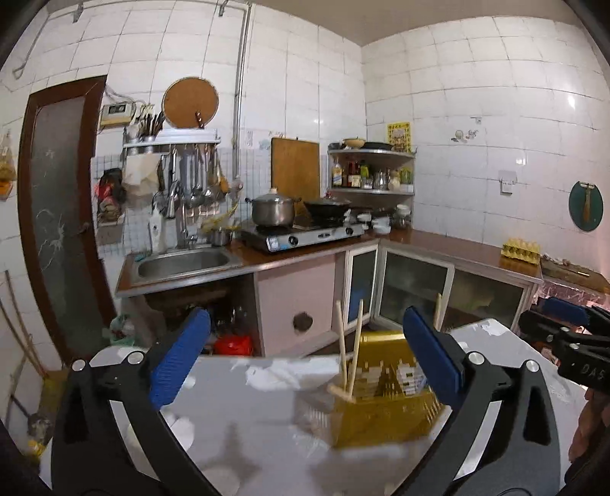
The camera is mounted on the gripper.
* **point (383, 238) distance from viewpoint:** 1.53 meters.
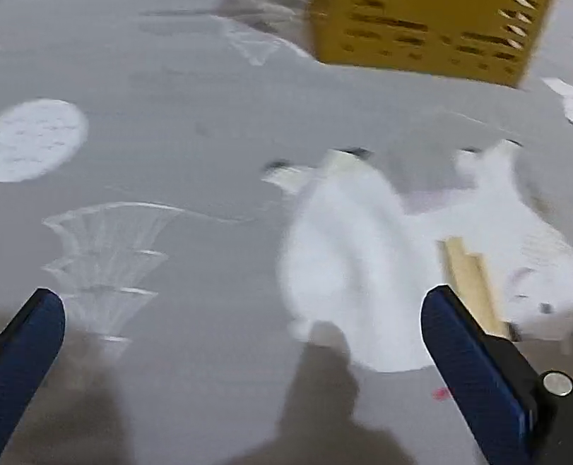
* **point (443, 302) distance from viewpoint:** 0.11 meters.
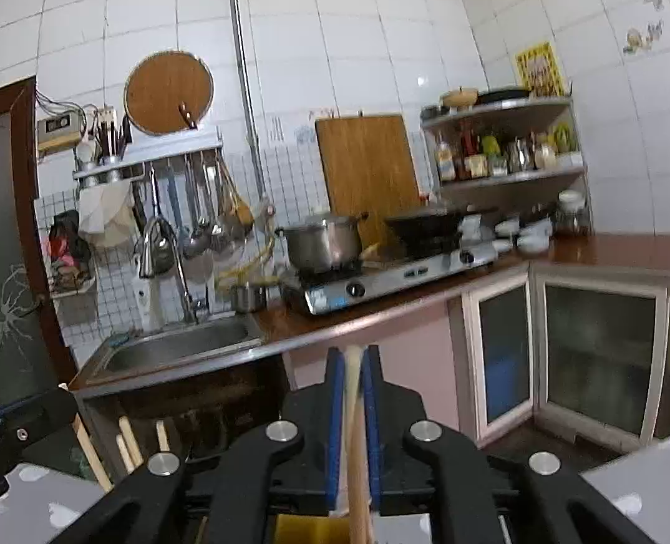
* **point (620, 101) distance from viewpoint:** 1.16 meters.
